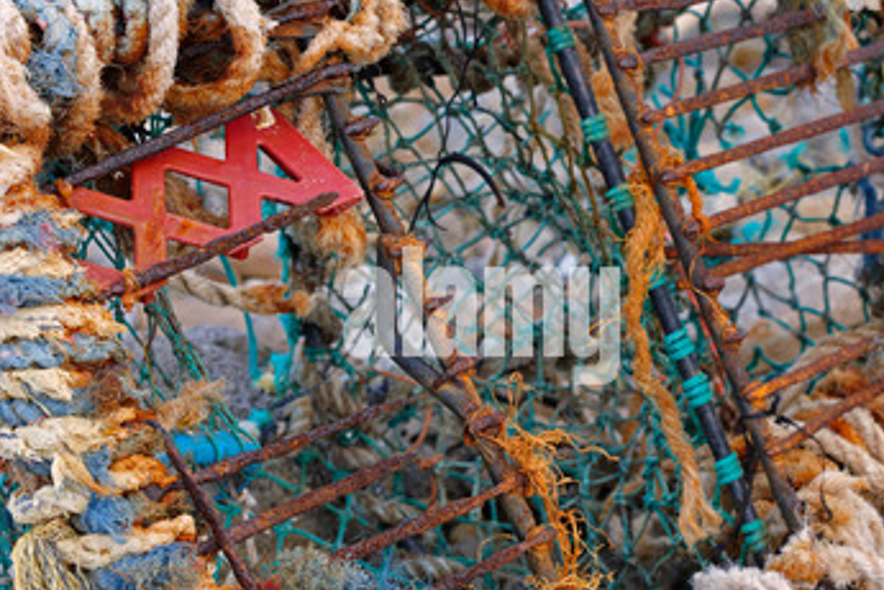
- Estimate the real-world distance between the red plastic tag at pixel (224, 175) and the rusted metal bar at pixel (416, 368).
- I'd say 15.2 cm.
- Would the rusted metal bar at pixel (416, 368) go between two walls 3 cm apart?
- Yes
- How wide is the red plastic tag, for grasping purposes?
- Somewhere near 5.6 cm.
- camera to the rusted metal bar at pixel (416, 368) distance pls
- About 106.1 cm.
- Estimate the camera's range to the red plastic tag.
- 101.7 cm or so.
